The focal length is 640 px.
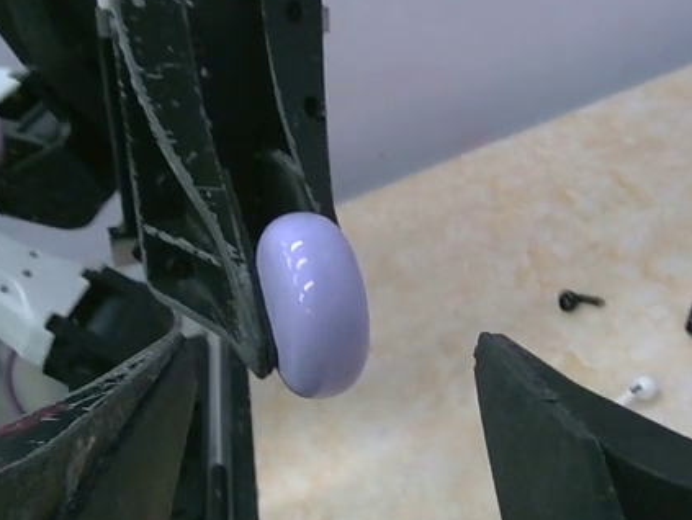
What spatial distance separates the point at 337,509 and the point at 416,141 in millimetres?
463

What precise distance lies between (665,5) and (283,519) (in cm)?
67.4

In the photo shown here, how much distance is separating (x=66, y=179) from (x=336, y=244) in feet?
0.686

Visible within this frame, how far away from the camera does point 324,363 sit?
15.3cm

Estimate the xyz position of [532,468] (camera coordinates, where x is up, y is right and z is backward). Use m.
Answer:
(-0.034, 0.030, -0.103)

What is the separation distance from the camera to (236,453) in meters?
0.507

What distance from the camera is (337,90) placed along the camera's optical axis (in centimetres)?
71.4

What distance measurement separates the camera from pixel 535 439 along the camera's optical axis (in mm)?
101

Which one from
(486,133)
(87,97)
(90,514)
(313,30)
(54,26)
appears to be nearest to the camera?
(90,514)

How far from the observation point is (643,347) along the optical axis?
445 mm

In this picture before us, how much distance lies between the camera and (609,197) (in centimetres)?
57.3

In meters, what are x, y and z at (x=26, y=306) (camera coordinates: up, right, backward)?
(-0.031, -0.209, -0.421)

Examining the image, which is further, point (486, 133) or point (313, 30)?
point (486, 133)

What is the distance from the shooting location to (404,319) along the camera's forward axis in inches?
21.50

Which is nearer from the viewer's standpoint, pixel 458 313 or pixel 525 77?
pixel 458 313

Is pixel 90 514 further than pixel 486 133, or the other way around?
pixel 486 133

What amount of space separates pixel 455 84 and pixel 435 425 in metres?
0.425

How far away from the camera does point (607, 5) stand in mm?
704

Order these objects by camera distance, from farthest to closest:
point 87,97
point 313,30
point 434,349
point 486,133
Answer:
1. point 486,133
2. point 434,349
3. point 87,97
4. point 313,30

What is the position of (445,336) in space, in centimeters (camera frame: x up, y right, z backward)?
(-6.1, 8.1, -51.7)

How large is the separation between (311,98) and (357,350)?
9.3 centimetres

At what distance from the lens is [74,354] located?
42.9 cm
